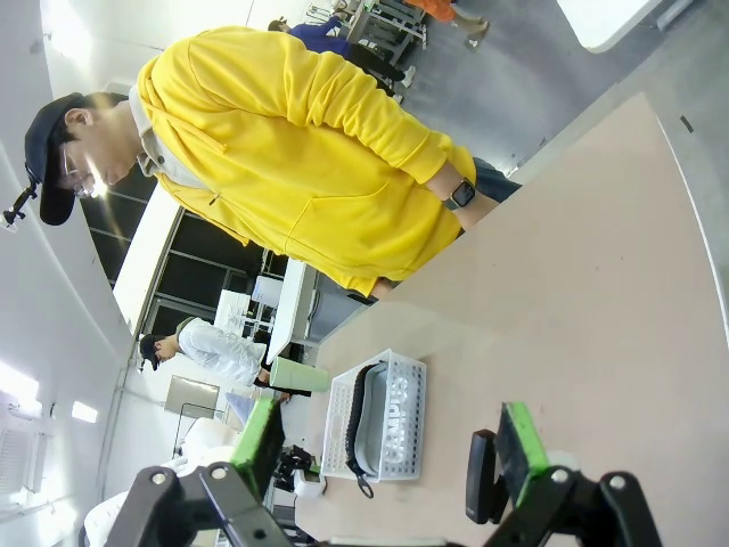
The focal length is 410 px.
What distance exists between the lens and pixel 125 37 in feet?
9.995

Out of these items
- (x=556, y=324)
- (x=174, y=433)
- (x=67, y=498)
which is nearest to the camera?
(x=556, y=324)

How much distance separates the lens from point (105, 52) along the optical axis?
121.42 inches

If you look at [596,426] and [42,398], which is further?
[42,398]

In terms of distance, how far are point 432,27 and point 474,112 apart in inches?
83.58

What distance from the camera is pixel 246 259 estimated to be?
19.402ft

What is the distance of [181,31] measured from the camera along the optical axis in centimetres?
321.8

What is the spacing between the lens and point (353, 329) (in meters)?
1.073

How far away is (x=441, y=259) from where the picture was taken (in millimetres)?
724

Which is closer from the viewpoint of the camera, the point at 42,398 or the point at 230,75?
the point at 230,75

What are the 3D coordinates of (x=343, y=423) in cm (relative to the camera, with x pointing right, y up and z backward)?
(-4.6, -29.8, -84.1)

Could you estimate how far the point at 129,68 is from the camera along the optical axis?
3403 mm

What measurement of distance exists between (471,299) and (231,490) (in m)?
0.553

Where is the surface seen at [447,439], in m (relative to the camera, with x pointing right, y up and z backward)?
(0.118, -0.225, -0.558)

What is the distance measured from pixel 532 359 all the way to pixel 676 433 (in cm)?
20.7

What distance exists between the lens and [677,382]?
26.6 centimetres

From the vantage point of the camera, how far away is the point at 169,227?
16.011 feet

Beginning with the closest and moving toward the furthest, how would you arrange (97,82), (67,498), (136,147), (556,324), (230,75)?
(556,324) < (230,75) < (136,147) < (67,498) < (97,82)

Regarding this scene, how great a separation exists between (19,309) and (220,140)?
2563mm

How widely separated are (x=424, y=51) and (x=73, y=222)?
385.9 cm

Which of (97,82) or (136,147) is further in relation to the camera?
(97,82)

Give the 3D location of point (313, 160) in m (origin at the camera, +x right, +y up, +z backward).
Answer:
(-0.090, 0.215, -0.694)

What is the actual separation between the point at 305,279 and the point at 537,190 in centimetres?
172.0
